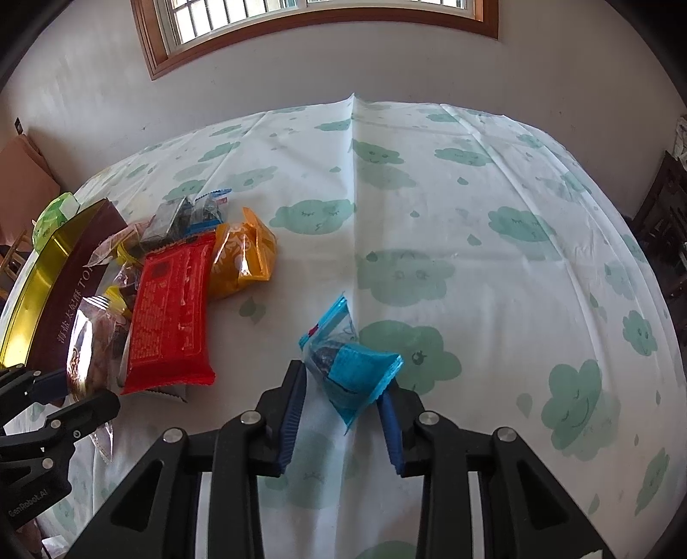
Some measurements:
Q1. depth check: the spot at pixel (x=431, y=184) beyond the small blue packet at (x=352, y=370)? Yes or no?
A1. Yes

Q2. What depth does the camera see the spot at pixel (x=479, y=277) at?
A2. 15.6cm

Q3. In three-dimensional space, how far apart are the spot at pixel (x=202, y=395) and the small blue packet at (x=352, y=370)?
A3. 9.2cm

